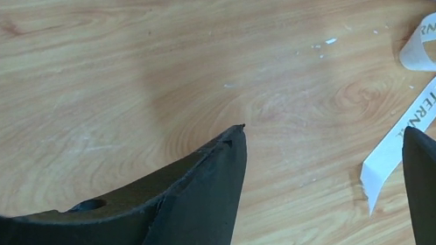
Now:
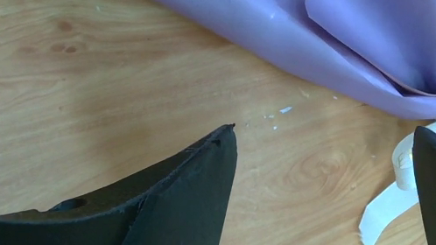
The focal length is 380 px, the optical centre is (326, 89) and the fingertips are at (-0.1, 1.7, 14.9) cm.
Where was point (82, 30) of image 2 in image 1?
out of view
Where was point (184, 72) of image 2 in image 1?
[244, 5]
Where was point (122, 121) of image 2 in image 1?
[195, 45]
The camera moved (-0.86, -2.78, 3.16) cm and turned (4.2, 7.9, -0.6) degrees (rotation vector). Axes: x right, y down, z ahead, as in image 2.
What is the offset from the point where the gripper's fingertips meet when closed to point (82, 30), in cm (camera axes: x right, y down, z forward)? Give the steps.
In image 1: out of view, so can't triangulate
Depth by eye ≈ 18.4 cm
Right of the camera ≈ -12.0 cm
Down from the camera ≈ -2.9 cm
From the fingertips = (right, down, depth) − fingertips = (-12.0, -2.9, 18.4) − (-0.1, 1.7, 14.9) = (-11.9, -4.6, 3.5) cm
Between the fingers? no
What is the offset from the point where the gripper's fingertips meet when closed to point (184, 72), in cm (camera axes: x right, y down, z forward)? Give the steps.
In image 1: (244, 5)
Lens distortion: small
With the camera's turn undone = (244, 5) rotated by (-4.2, -7.9, 0.6) degrees = (189, 30)
Shift in y = 30 − 72 = -42 px
Pixels from centre = 30 − 89 = -59 px
Depth = (focal length × move down − pixels from centre × move ahead) ÷ shift = (380 × (-2.78) − (-59) × 3.16) ÷ (-42) = (-1056.4 − (-186.44)) ÷ (-42) = -869.96 ÷ (-42) = 20.7 cm
Right of the camera = (x − centre x) × depth ÷ focal length = (184 − 326) × 20.7 ÷ 380 = -7.7 cm
Down from the camera = (y − centre y) × depth ÷ focal length = (72 − 89) × 20.7 ÷ 380 = -0.9 cm
From the fingertips = (right, down, depth) − fingertips = (-7.7, -0.9, 20.7) − (-0.1, 1.7, 14.9) = (-7.6, -2.6, 5.8) cm
Between the fingers? no
